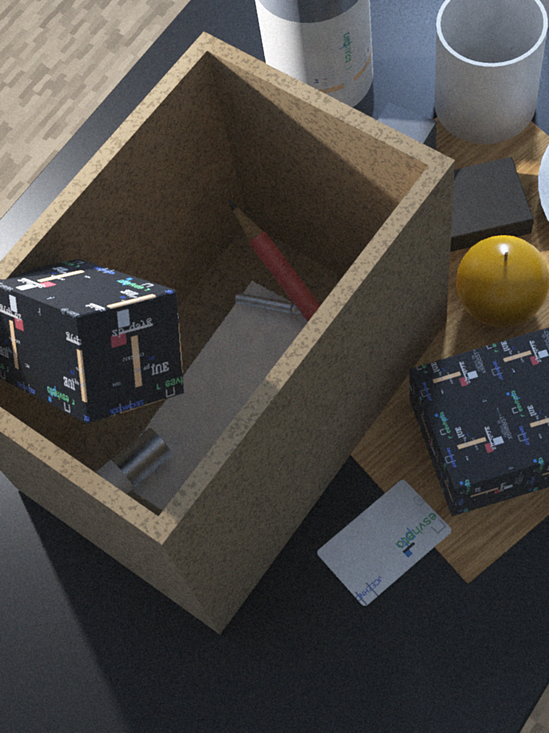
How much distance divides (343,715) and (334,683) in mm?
22

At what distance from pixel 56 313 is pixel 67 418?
0.24 metres

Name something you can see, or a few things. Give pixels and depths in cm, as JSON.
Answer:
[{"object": "battery", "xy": [136, 461], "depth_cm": 84.4}, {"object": "marker", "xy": [277, 265], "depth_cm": 88.0}]

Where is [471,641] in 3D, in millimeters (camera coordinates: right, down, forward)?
(138, 193, 841)

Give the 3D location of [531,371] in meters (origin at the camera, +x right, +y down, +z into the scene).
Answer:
(0.184, 0.004, 0.858)

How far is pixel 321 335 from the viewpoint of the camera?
0.71 m

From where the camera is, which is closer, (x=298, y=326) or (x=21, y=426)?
(x=21, y=426)

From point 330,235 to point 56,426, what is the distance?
10.01 inches

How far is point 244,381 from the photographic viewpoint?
891 millimetres

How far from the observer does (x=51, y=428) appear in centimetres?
89.9

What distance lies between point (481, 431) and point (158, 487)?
0.767ft

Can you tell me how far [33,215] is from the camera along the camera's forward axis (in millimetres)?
1036

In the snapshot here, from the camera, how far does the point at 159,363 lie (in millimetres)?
708

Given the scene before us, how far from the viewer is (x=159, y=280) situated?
3.027 ft

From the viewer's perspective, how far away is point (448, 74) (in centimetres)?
95.9

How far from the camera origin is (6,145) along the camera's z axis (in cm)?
206.6

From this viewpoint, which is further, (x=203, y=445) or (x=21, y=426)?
(x=203, y=445)

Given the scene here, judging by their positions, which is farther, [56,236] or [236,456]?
[56,236]
